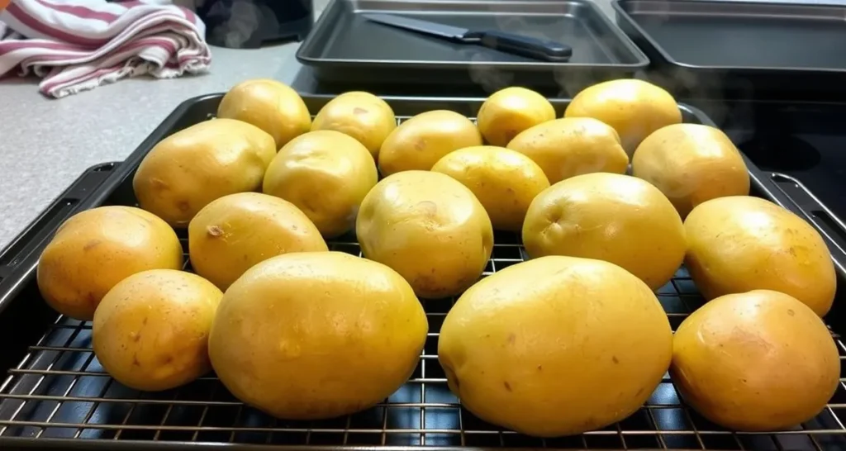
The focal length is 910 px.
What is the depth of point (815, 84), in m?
0.770
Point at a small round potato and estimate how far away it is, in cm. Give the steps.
Location: (102, 256)
Edge pixels: (38, 287), (167, 224)
Apparent span = sqrt((167 - 38)**2 + (287 - 224)**2) = 144 px
True span ~ 7.8 cm
Distance = focal length * true span / apparent span = 910 * 7.8 / 144 = 49.3 cm
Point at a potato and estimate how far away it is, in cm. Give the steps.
Location: (556, 346)
Edge pixels: (437, 354), (671, 336)
Apparent span = sqrt((671 - 437)**2 + (354 - 336)**2) = 235 px
True span ~ 11.1 cm
Distance = focal length * true span / apparent span = 910 * 11.1 / 235 = 43.0 cm
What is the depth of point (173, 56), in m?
0.890
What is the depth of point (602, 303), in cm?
43.5
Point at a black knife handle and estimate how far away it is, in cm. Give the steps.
Location: (524, 45)
Edge pixels: (467, 36), (572, 55)
Apparent span = sqrt((572 - 467)**2 + (55 - 36)**2) = 107 px
True span ~ 9.8 cm
Distance = focal length * true span / apparent span = 910 * 9.8 / 107 = 83.3 cm
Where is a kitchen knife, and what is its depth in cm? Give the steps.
Location: (481, 38)
Edge pixels: (362, 14), (572, 54)
Apparent span = sqrt((572 - 362)**2 + (54 - 14)**2) = 214 px
True span ~ 20.1 cm
Distance = focal length * true span / apparent span = 910 * 20.1 / 214 = 85.5 cm
